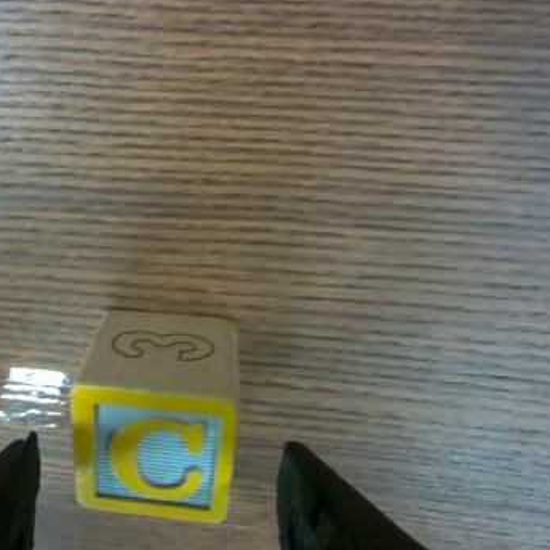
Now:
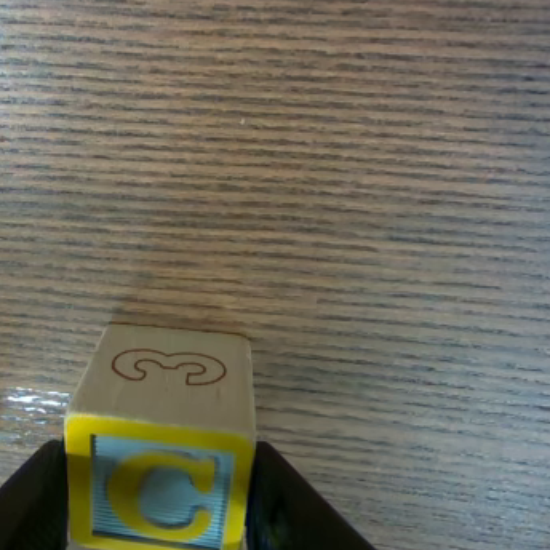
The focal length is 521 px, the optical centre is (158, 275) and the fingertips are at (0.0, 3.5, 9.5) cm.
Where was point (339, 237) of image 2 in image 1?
[312, 225]
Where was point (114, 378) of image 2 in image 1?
[114, 355]
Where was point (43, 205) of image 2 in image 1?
[45, 199]
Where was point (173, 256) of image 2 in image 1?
[163, 244]
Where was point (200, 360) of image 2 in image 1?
[191, 340]
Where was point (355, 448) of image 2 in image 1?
[330, 418]
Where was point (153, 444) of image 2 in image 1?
[150, 411]
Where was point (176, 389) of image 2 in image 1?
[170, 364]
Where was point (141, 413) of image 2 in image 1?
[139, 385]
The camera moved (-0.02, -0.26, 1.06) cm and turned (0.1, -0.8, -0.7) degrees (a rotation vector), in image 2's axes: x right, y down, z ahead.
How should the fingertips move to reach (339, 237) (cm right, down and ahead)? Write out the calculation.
In image 1: (312, 225)
Lens distortion: small
Corrected for the turn = (312, 225) rotated by (-0.1, 0.8, 0.7) degrees = (321, 228)
Shift in x = 321 - 339 = -18 px
Pixels from centre = 321 - 158 = 163 px
Depth = (focal length · move right - pixels from centre · move ahead) / shift = (521 · (-0.02) - 163 · 1.06) / (-18) = (-10.42 - 172.78) / (-18) = -183.2 / (-18) = 10.2 cm
Right of the camera = (x - centre x) · depth / focal length = (339 - 158) · 10.2 / 521 = 3.5 cm
Down from the camera = (y - centre y) · depth / focal length = (237 - 275) · 10.2 / 521 = -0.7 cm
From the fingertips = (right, down, depth) - fingertips = (3.5, -0.7, 10.2) - (0.0, 3.5, 9.5) = (3.5, -4.2, 0.7) cm
Between the fingers? no
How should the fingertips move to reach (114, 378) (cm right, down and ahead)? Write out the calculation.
In image 1: (114, 355)
Lens distortion: small
Corrected for the turn = (114, 355) rotated by (-0.1, 0.8, 0.7) degrees = (120, 355)
Shift in y = 355 - 378 = -23 px
Pixels from centre = 355 - 275 = 80 px
Depth = (focal length · move down - pixels from centre · move ahead) / shift = (521 · (-0.26) - 80 · 1.06) / (-23) = (-135.46 - 84.8) / (-23) = -220.26 / (-23) = 9.6 cm
Right of the camera = (x - centre x) · depth / focal length = (114 - 158) · 9.6 / 521 = -0.8 cm
Down from the camera = (y - centre y) · depth / focal length = (378 - 275) · 9.6 / 521 = 1.9 cm
From the fingertips = (right, down, depth) - fingertips = (-0.8, 1.9, 9.6) - (0.0, 3.5, 9.5) = (-0.8, -1.6, 0.1) cm
Between the fingers? maybe
